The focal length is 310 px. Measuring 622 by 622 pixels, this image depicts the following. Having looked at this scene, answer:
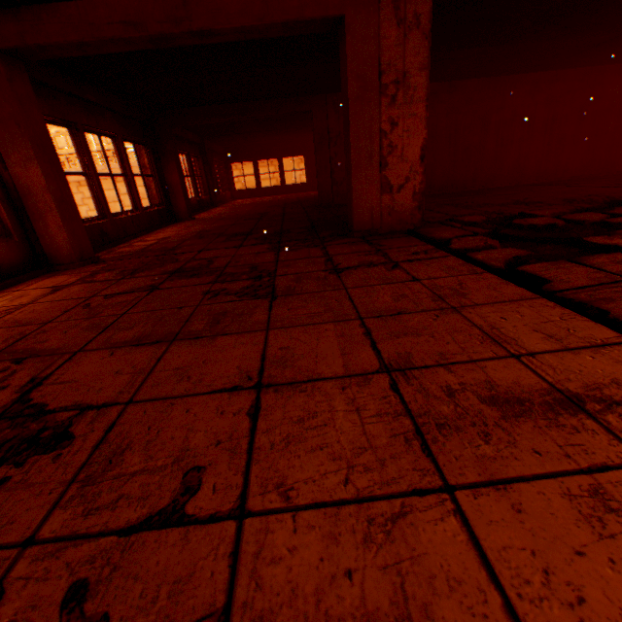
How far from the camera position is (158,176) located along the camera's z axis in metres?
8.12

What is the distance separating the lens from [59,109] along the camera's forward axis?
4.77 metres

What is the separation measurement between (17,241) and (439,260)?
484 centimetres

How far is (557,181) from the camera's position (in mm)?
8930

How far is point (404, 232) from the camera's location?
4262 mm

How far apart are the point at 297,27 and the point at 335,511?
4.52 m

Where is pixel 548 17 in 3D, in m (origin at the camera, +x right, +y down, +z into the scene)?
(3.59, -4.43, 4.70)

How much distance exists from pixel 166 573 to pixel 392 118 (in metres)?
4.38

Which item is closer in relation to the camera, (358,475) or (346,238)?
(358,475)

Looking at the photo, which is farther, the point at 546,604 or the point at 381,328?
the point at 381,328

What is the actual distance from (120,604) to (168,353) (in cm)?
116

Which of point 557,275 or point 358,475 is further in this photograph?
point 557,275

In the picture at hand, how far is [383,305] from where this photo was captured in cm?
200

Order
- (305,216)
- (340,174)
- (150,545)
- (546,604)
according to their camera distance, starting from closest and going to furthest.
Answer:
(546,604) < (150,545) < (305,216) < (340,174)

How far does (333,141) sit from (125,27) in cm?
578

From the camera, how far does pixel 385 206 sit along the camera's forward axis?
4.11 m

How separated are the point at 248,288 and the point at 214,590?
6.95 feet

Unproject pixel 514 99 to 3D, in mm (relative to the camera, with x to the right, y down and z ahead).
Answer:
(5309, -5512, 8109)

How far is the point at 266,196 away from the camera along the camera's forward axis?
58.6 feet

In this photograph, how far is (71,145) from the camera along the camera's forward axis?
1630 inches

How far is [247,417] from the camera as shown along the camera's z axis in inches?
45.9

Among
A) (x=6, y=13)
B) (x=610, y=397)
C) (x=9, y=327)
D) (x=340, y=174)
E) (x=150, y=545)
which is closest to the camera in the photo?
(x=150, y=545)

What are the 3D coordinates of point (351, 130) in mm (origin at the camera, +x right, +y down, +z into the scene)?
(485, -2169, 3742)
